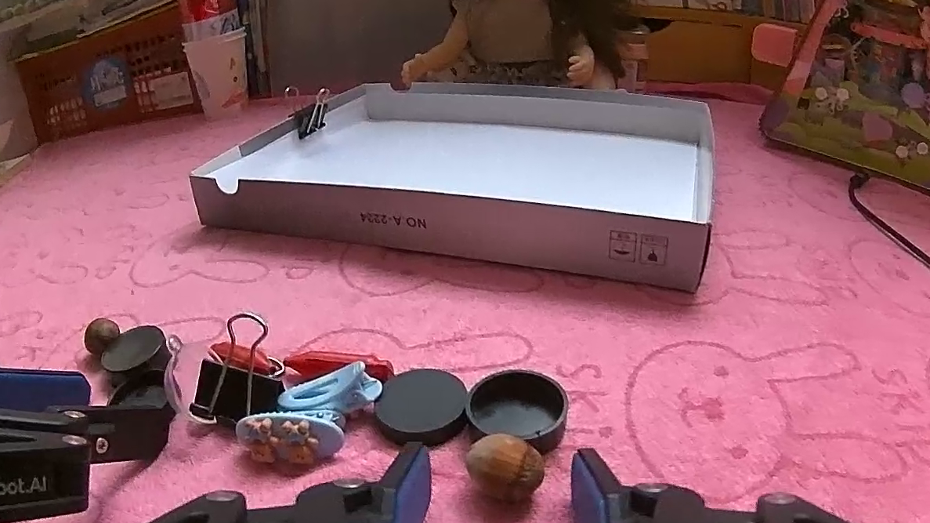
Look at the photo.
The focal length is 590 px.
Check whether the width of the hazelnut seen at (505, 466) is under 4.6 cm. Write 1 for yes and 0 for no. 1
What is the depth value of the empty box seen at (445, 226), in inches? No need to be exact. 11 in
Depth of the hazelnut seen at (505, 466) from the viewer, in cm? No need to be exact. 16 cm
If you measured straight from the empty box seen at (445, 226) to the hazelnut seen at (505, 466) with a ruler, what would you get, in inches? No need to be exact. 6 in
